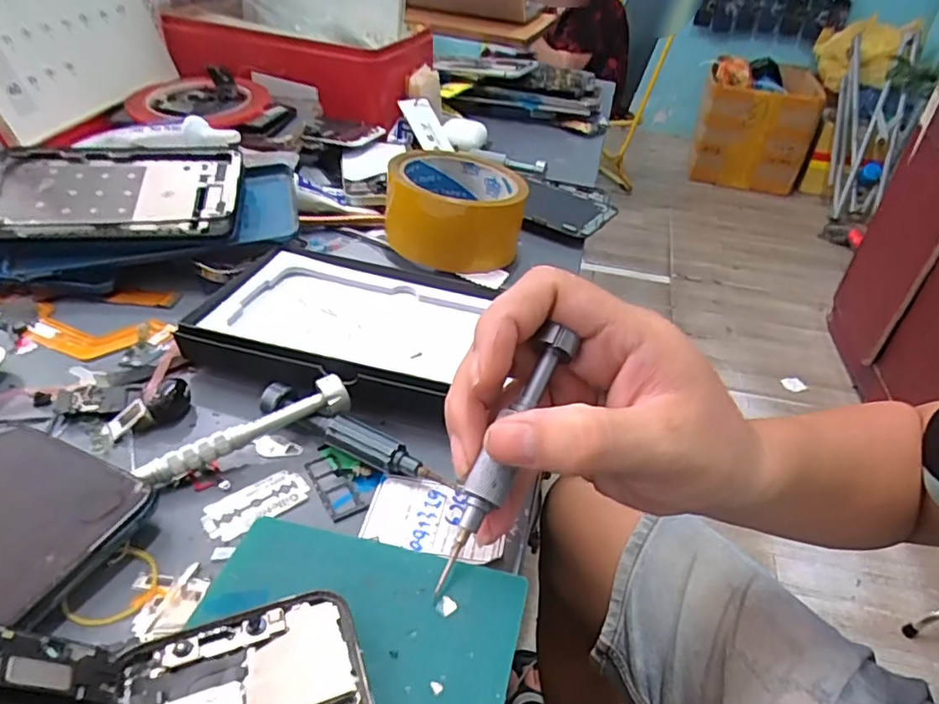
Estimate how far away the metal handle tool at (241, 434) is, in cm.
25.6
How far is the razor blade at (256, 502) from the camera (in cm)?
24.9
